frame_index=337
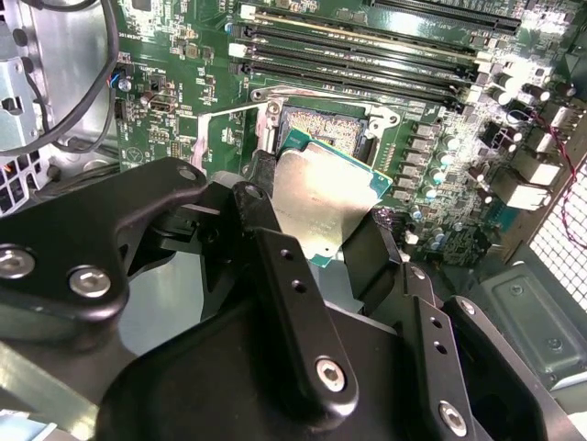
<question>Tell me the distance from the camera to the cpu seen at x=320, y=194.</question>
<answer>13.9 centimetres</answer>
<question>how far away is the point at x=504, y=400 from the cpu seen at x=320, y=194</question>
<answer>8.5 centimetres</answer>
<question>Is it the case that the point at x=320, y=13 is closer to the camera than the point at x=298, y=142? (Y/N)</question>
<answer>N</answer>
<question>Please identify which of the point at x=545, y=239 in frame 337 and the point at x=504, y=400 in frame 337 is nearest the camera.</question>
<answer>The point at x=504, y=400 in frame 337</answer>
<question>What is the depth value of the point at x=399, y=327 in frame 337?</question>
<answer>9.5 centimetres</answer>
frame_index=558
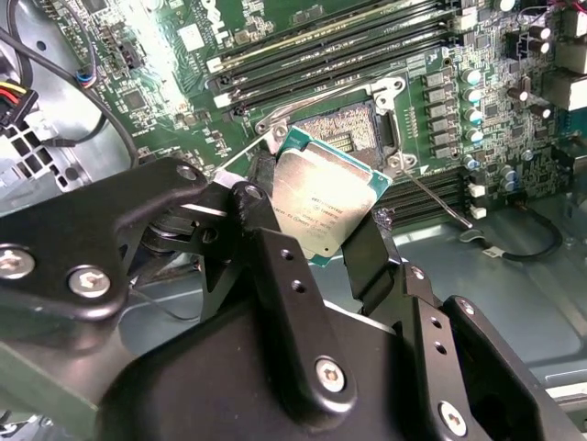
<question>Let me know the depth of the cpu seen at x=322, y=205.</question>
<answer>14.7 centimetres</answer>
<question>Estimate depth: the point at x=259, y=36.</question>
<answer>21.9 centimetres</answer>
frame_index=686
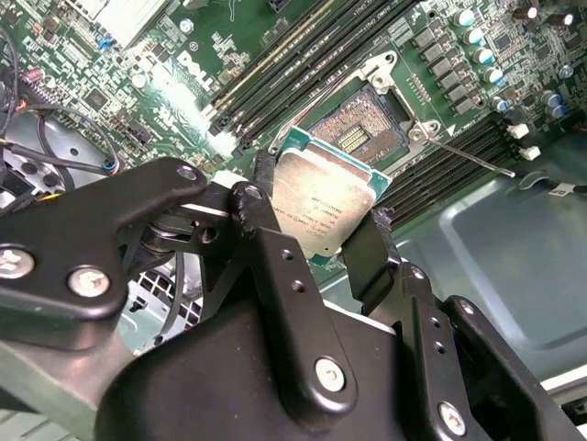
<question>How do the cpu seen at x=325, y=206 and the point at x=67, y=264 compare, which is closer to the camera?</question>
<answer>The point at x=67, y=264</answer>
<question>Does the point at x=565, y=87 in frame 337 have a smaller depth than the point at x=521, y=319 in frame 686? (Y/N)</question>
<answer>N</answer>
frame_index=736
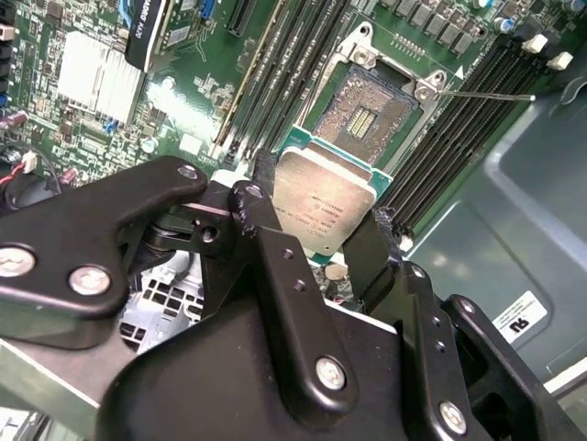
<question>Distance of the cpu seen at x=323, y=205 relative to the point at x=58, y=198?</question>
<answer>9.4 centimetres</answer>
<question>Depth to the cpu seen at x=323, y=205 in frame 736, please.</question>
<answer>14.6 centimetres</answer>
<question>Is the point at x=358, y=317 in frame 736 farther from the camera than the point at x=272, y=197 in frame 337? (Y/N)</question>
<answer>N</answer>
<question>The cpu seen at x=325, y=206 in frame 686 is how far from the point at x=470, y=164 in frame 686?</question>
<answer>16.0 centimetres</answer>
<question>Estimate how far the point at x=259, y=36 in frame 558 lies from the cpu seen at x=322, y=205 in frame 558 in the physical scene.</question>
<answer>13.1 centimetres</answer>
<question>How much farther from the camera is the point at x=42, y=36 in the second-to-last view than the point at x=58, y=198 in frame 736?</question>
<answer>14.3 centimetres</answer>
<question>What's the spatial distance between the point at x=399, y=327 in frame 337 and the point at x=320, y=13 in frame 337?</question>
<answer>19.2 centimetres</answer>
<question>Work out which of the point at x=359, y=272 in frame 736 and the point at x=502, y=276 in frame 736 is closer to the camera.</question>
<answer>The point at x=359, y=272 in frame 736</answer>
